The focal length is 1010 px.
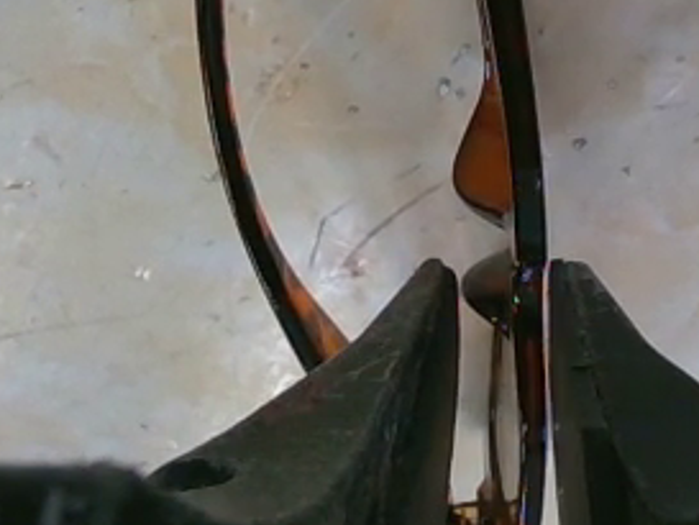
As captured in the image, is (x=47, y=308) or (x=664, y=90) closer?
(x=664, y=90)

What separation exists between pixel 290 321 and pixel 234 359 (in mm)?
22

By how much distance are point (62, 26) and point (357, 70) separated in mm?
45

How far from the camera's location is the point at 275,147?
17.1cm

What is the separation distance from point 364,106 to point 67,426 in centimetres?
10.2

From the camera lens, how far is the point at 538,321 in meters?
0.132

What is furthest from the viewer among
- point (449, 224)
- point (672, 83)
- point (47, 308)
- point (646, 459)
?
point (47, 308)

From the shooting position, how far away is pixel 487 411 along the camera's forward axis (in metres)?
0.205

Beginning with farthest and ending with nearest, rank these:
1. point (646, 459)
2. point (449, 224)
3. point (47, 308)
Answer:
point (47, 308), point (449, 224), point (646, 459)

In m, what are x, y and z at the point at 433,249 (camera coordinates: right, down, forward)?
(0.015, -0.002, 0.183)

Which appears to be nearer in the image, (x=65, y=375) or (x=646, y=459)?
(x=646, y=459)

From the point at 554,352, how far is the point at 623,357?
0.083ft

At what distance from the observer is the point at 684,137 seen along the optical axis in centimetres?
16.1

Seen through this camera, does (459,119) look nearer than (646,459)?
No

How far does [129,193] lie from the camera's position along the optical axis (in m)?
0.180

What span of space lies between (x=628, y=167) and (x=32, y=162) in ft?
0.329

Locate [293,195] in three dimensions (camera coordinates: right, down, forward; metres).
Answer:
(-0.009, -0.012, 0.177)

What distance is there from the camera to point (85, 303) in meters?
0.199

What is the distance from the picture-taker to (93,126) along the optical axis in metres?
0.172

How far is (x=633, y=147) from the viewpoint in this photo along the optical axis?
16.3 cm

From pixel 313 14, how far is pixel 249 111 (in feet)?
0.070

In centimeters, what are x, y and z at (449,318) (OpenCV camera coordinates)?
(1.4, 0.8, 14.0)

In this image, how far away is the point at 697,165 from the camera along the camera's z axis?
0.164 metres
